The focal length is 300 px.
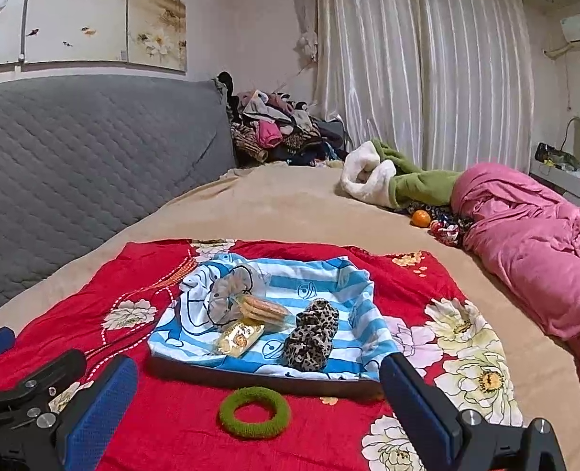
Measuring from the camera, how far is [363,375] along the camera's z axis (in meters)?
0.31

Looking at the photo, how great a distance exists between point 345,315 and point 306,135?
5.704 ft

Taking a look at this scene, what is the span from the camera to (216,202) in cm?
107.3

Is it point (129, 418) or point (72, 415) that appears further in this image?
point (129, 418)

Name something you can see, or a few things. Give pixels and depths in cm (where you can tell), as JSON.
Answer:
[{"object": "yellow snack packet", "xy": [240, 340], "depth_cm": 38.5}, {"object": "pink duvet", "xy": [574, 262]}, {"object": "leopard-print scrunchie", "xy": [311, 336], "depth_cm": 35.6}, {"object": "grey quilted headboard", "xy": [25, 167], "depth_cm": 52.9}, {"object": "blue-striped cloth", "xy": [340, 281], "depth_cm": 50.9}, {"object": "dark tray", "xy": [254, 379], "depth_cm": 32.5}]

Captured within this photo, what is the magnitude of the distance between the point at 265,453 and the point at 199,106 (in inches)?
63.70

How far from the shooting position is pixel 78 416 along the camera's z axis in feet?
0.19

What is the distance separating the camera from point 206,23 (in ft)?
5.79

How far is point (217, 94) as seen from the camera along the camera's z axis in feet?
5.63

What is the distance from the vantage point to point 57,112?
0.63 meters

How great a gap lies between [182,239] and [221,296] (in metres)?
0.34

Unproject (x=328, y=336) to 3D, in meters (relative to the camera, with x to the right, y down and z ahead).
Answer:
(0.051, 0.128, 0.360)

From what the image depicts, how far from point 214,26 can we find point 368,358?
2.51 m

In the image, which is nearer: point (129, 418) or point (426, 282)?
point (129, 418)

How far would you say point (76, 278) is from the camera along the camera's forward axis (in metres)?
0.57

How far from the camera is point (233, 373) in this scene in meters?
0.33

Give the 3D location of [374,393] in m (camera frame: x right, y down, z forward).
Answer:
(0.110, 0.193, 0.319)

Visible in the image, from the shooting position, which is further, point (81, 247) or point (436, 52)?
point (436, 52)
